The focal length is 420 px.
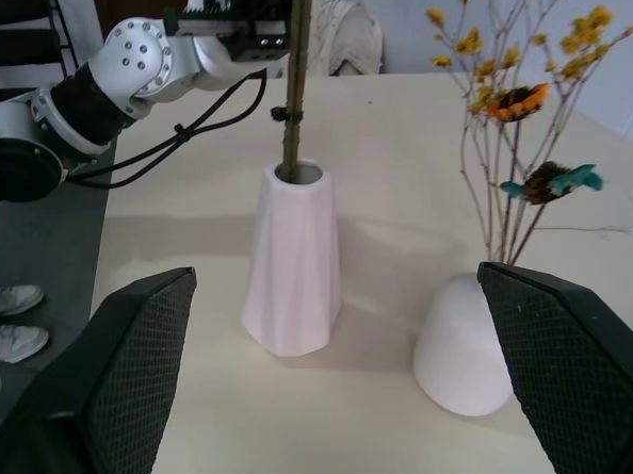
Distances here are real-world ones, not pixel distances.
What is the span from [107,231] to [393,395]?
320 millimetres

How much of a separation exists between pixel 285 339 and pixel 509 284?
248 millimetres

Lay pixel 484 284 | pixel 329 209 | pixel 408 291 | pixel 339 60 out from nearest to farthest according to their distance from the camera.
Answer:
pixel 484 284, pixel 329 209, pixel 408 291, pixel 339 60

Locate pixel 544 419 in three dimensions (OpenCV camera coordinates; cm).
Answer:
(4.2, 3.4, 7.7)

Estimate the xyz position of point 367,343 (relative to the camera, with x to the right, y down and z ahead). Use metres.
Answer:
(0.041, 0.088, 0.345)

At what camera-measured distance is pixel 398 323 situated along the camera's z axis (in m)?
0.365

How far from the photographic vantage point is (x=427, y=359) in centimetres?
31.1

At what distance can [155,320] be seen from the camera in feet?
0.247

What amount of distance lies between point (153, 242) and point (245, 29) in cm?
25.1

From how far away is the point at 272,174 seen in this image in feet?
0.848

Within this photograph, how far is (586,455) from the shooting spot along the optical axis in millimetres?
66

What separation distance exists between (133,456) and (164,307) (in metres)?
0.027

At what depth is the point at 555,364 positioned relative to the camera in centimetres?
7.4

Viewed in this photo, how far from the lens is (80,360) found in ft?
0.196

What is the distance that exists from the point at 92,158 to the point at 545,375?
36.7 cm

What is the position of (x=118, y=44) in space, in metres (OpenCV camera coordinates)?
(-0.144, -0.141, 0.296)

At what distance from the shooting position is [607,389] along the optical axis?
6.2 cm

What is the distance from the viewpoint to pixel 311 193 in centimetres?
25.8

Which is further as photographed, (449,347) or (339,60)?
(339,60)

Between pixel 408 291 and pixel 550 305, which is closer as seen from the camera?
pixel 550 305

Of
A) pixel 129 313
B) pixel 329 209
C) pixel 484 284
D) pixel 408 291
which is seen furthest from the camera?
pixel 408 291

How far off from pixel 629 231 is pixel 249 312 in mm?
486
